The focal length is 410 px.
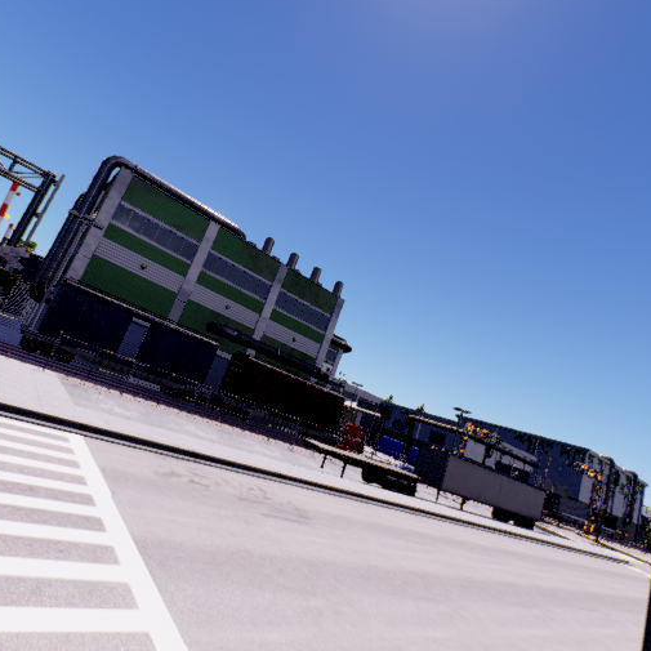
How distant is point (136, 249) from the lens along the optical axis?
31225 mm

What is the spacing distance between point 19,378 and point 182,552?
1300 cm

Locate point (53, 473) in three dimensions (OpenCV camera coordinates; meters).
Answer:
(-5.82, 3.14, 8.57)

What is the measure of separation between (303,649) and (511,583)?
1233 cm

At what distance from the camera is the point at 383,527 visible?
16.3m

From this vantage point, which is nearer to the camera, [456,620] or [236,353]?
[456,620]

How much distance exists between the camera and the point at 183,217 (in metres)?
33.5

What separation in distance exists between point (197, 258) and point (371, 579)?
29403 millimetres

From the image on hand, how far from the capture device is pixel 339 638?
6824 millimetres

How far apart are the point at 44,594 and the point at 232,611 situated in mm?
2609

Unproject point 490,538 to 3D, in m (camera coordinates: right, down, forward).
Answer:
(9.12, 11.85, 24.79)

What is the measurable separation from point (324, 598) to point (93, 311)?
23.4 metres

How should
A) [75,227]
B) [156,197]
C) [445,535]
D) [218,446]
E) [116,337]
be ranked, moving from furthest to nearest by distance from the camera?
[156,197], [75,227], [116,337], [445,535], [218,446]

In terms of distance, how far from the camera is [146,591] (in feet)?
19.3

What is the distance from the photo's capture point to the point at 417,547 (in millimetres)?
15287

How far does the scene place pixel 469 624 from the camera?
9811 mm

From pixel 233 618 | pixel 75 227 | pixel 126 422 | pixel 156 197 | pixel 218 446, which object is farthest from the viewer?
pixel 156 197

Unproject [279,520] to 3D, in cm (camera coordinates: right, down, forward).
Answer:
(-136, 540, 1184)

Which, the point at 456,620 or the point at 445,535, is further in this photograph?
the point at 445,535

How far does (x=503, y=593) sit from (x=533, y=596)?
79.9 inches

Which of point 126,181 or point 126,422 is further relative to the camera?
point 126,181

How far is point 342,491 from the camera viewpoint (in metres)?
19.8

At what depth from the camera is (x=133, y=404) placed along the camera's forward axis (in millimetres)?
21908
